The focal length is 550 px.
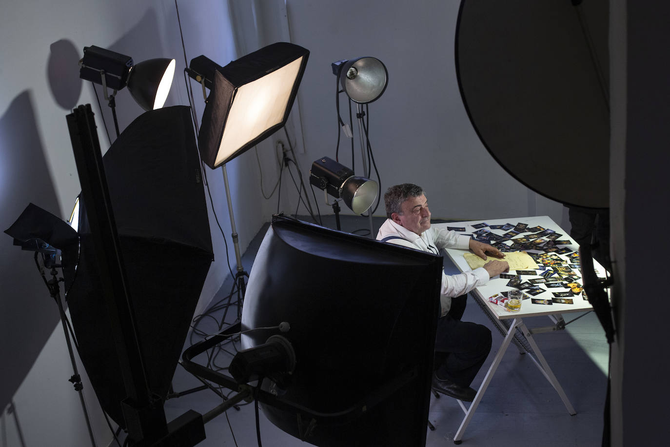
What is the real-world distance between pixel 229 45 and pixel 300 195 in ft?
5.08

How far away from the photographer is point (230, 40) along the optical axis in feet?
15.4

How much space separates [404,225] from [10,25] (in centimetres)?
196

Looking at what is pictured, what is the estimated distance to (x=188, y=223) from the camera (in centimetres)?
102

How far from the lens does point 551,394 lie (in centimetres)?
283

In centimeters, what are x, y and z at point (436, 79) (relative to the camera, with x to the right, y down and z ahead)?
(87, -124, 472)

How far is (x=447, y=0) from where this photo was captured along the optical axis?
14.6ft

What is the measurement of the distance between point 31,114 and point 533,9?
7.38 ft

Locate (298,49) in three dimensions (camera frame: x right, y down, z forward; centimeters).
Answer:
(-15, -71, 221)

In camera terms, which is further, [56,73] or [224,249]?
[224,249]

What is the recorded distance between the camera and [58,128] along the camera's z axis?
2.46m

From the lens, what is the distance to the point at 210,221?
4.02m

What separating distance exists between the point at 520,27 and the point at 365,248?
38cm

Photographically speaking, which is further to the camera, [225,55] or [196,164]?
[225,55]

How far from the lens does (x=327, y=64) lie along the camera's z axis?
491 cm

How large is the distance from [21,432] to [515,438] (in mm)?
2123

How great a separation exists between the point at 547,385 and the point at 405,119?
276cm

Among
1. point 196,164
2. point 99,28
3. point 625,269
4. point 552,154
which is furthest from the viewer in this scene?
point 99,28

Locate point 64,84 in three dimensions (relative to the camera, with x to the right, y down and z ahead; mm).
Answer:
(-1234, -634, 2492)

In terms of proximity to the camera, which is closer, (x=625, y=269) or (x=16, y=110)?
(x=625, y=269)

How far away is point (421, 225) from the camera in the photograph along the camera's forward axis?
2865 millimetres

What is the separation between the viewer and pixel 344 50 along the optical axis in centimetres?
483

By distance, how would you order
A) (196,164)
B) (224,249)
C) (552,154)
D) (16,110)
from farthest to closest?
(224,249), (16,110), (196,164), (552,154)
